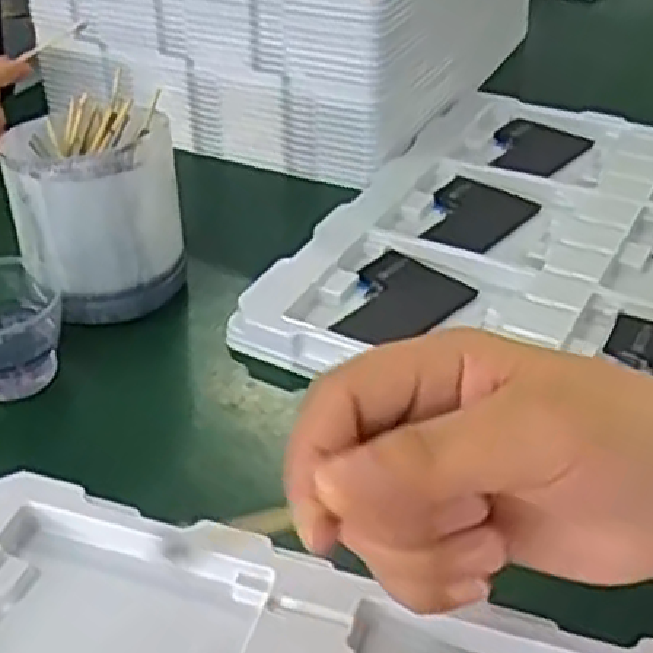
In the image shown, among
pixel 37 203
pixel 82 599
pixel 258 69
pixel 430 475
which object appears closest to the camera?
pixel 430 475

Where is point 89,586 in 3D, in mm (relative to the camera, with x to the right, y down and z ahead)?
(-83, 91, 329)

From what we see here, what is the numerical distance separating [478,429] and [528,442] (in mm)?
12

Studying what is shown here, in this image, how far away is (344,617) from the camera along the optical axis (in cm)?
30.5

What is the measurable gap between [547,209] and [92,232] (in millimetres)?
272

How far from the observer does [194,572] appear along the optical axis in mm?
327

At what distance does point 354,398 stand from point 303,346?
0.212 metres

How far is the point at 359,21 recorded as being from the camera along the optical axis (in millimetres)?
545

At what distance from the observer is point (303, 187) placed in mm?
629

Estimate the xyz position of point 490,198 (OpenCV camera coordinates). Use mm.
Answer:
(101, -79, 584)

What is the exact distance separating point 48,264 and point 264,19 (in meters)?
0.221

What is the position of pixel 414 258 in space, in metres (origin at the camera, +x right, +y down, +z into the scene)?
(0.049, -0.038, 0.527)

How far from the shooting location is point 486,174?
23.41 inches

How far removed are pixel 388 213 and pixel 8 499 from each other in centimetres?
29.4

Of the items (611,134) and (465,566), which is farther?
(611,134)

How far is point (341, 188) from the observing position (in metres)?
0.618

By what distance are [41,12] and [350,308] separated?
0.347 meters

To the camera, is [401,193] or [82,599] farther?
[401,193]

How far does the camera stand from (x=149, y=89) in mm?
655

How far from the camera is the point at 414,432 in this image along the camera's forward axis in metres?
0.240

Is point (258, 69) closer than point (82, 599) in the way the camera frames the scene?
No

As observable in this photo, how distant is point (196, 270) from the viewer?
0.537m

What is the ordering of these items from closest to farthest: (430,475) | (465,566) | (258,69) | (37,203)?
(430,475) → (465,566) → (37,203) → (258,69)
